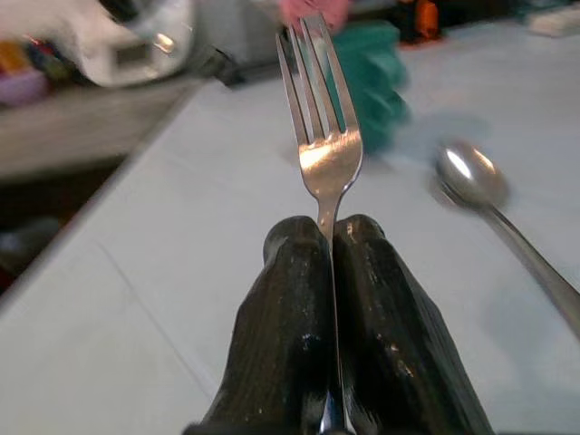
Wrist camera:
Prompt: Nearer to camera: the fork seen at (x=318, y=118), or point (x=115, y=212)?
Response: The fork seen at (x=318, y=118)

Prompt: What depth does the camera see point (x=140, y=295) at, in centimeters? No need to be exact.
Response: 21 centimeters

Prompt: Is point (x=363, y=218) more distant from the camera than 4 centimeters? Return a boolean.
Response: True

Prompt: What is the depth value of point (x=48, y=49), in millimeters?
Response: 990 millimeters

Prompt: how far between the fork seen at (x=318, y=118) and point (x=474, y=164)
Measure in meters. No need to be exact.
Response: 0.16 meters

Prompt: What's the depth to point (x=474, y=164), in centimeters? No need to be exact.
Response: 24 centimeters

